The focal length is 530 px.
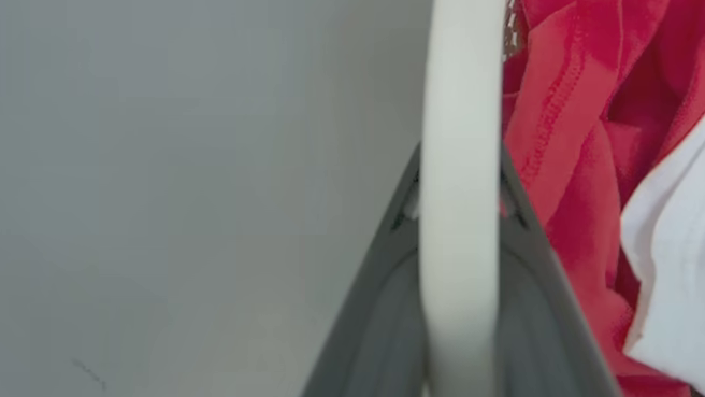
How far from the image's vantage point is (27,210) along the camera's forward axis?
208 mm

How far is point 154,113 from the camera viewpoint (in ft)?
0.669

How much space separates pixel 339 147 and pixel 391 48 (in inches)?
1.74

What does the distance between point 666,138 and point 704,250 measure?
0.111 feet

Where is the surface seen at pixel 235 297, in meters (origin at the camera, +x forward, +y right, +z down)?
(0.211, -0.042, 0.036)

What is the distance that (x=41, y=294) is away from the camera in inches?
8.28

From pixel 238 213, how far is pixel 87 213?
0.053m

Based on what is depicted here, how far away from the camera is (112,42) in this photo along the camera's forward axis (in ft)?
0.676

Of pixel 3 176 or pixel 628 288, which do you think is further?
pixel 3 176

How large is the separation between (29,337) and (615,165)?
0.691 feet

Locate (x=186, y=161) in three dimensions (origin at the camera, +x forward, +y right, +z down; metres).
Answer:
(0.204, -0.060, -0.014)

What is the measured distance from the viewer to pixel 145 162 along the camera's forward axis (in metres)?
0.205

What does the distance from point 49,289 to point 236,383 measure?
0.075m

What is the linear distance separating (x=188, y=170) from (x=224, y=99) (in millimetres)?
29

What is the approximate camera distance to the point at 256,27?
0.660ft

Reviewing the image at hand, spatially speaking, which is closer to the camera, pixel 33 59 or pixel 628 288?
pixel 628 288

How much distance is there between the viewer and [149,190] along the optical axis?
205mm

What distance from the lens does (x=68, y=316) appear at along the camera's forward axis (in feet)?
0.692

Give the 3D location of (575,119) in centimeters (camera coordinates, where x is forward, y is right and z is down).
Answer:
(12.6, 5.7, -2.0)

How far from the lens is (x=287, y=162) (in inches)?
8.09
